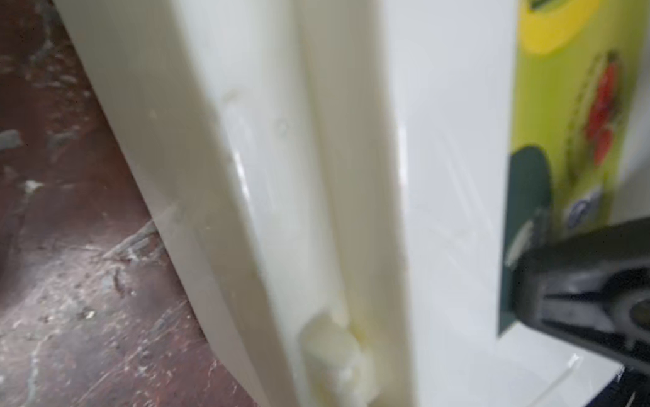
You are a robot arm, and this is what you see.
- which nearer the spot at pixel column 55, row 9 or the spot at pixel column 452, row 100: The spot at pixel column 452, row 100.
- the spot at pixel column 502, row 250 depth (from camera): 9 centimeters.
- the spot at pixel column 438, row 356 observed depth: 9 centimeters.
